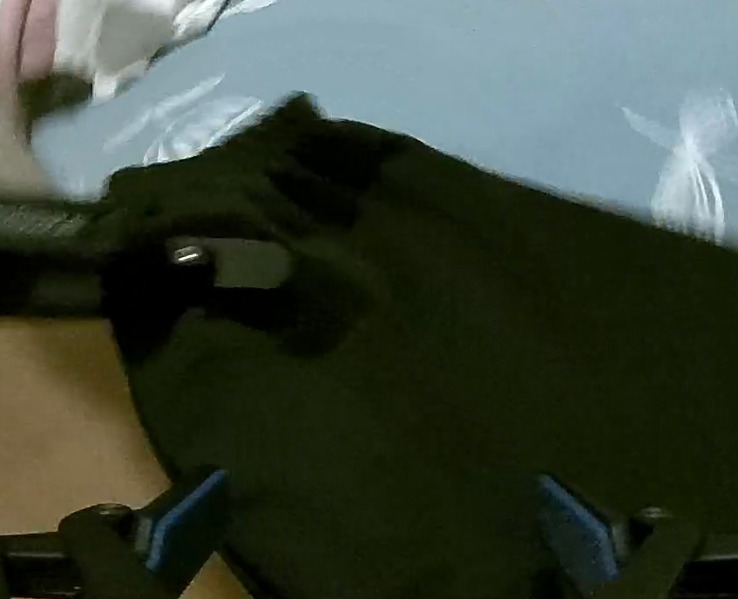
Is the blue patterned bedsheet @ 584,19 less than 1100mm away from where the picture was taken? yes
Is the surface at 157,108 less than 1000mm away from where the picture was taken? yes
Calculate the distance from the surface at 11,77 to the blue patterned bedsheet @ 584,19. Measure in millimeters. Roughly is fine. 638
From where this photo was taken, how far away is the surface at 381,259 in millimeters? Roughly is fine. 281
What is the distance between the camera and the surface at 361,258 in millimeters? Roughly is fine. 282
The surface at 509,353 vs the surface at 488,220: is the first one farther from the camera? no
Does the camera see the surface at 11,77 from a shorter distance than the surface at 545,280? no
